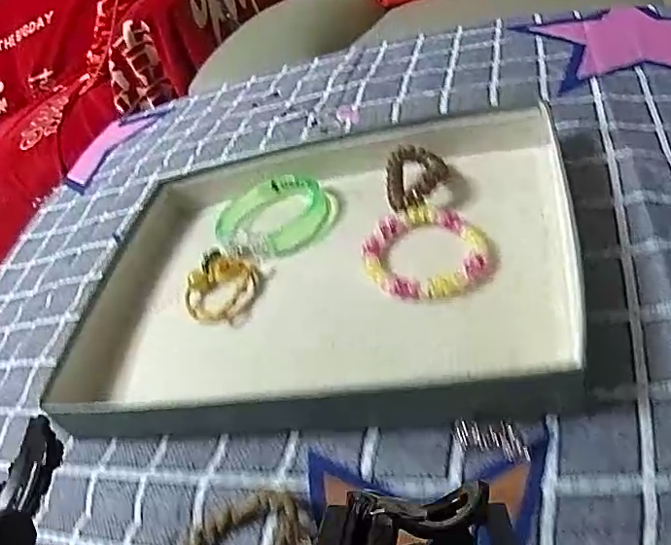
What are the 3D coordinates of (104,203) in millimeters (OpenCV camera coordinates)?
(-228, -73, 561)

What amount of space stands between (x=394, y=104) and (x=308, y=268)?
0.654 feet

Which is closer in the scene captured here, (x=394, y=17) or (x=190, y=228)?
(x=190, y=228)

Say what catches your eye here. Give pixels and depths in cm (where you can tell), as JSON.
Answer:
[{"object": "pink-and-yellow bead bracelet", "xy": [427, 265]}, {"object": "cream tray", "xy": [569, 254], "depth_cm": 27.1}, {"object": "brown bead bracelet", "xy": [416, 177]}, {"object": "gold bracelet", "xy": [224, 288]}, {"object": "green bangle", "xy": [282, 211]}, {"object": "black hair clip", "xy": [34, 464], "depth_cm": 18.0}]

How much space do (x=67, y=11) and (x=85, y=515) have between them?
1.792 m

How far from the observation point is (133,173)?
58.6 cm

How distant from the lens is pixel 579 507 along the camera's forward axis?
19.9 centimetres

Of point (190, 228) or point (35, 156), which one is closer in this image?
point (190, 228)

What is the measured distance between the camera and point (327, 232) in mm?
375

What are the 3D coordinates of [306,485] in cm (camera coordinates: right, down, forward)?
(-1.4, 9.2, 25.0)

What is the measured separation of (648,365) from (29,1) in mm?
2061

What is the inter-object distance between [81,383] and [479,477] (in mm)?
247

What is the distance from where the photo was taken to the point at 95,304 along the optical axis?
0.373m

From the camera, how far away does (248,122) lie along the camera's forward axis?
559 mm

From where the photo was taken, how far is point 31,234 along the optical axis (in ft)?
1.930

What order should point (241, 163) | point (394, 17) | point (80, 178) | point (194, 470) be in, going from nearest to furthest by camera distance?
point (194, 470)
point (241, 163)
point (80, 178)
point (394, 17)

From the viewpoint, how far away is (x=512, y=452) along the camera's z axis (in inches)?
8.94

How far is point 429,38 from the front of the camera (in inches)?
22.56
